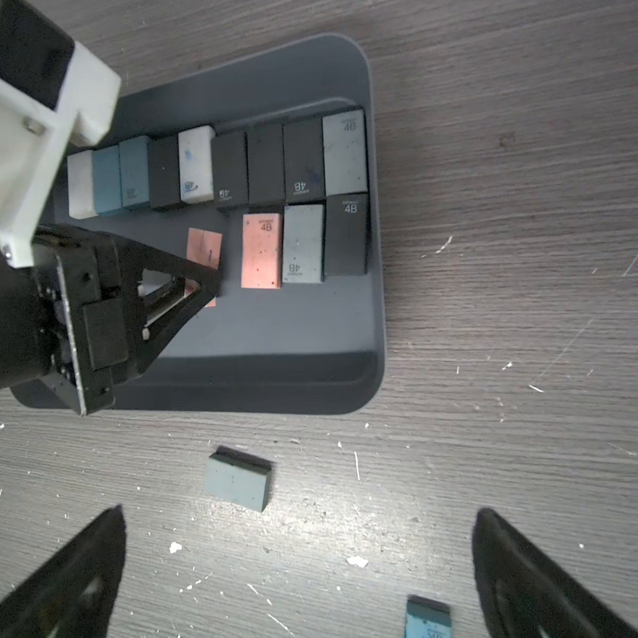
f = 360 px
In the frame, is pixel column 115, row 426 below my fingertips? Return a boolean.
False.

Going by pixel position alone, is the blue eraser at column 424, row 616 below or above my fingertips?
In the photo, the blue eraser at column 424, row 616 is below the fingertips.

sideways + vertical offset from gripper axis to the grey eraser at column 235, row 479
You'd move 5.0 cm left and 11.1 cm down.

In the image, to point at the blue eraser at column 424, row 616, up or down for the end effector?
Down, in the image.

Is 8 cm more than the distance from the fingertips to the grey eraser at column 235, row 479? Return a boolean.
False

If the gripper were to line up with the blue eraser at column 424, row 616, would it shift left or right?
Right, no doubt.

